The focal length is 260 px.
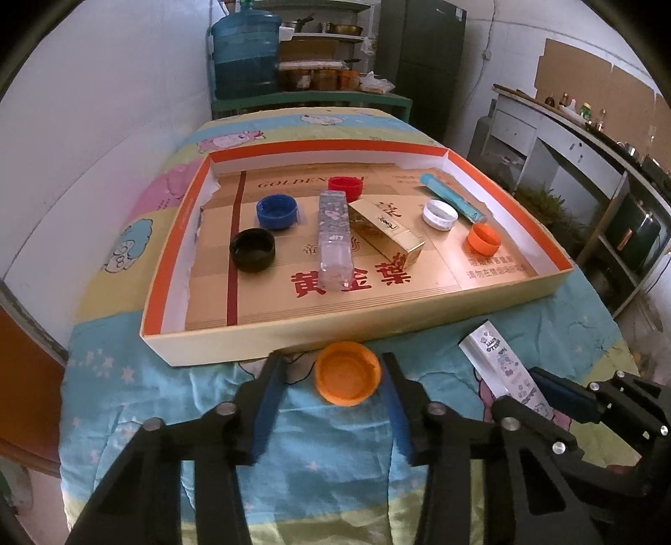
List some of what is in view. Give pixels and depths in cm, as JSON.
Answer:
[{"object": "black cap", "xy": [252, 250], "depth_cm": 15.9}, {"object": "shallow cardboard tray", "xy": [420, 320], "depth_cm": 12.7}, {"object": "orange cap", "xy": [348, 373], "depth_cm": 11.7}]

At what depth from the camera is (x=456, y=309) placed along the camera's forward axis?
0.421 ft

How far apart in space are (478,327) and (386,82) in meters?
1.139

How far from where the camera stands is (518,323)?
0.144 m

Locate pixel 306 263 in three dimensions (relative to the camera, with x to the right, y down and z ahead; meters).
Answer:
(-0.017, -0.019, 0.165)

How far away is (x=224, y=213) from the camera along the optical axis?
7.41 inches

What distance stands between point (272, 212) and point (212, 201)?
73mm

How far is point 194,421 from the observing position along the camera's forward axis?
69 mm

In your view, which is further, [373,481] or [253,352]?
[253,352]

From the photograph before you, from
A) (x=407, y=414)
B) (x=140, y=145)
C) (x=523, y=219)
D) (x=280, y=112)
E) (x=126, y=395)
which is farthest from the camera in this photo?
(x=280, y=112)

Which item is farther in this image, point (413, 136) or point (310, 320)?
point (413, 136)

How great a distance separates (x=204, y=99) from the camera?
572 mm

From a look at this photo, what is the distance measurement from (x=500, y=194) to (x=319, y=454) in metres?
0.279

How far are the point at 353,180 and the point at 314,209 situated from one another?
1.95 inches

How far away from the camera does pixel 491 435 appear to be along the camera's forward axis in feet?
0.205

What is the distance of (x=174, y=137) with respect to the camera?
1.176 feet

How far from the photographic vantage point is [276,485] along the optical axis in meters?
0.085

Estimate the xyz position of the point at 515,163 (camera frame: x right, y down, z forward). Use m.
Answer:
(1.043, -0.740, 1.053)
